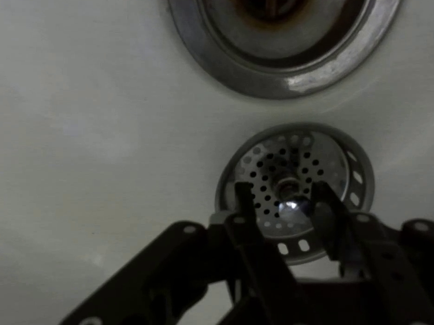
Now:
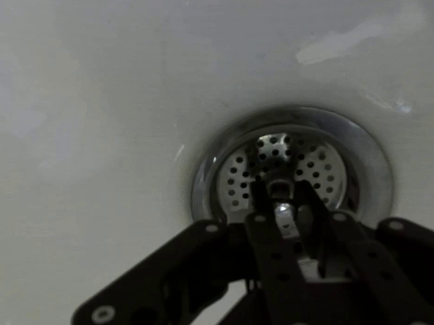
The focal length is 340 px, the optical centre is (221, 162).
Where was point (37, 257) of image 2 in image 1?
[48, 145]
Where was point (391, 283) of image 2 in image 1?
on the gripper
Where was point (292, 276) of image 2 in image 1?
on the gripper
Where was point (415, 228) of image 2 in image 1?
on the gripper
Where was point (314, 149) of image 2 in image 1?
moved
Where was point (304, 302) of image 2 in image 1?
on the gripper
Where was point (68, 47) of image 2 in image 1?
out of view
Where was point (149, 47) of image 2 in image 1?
out of view
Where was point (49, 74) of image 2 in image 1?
out of view
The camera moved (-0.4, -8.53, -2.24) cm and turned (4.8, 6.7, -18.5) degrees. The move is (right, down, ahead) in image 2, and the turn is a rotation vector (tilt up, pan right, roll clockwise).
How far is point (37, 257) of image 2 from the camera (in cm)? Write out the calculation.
In image 1: (48, 145)
Lens distortion: small
Without the rotation = (48, 145) rotated by (-4.8, -6.7, 18.5) degrees = (8, 109)
Shift in y = 109 − 257 = -148 px
Pixels from centre = 109 − 162 = -53 px
Depth = (focal length × move down − pixels from centre × move ahead) / shift = (340 × (-8.53) − (-53) × (-2.24)) / (-148) = (-2900.2 − 118.72) / (-148) = -3018.92 / (-148) = 20.4 cm
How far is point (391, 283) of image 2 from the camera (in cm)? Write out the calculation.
In image 1: it moves with the camera, so can't triangulate
Depth by eye ≈ 8.6 cm
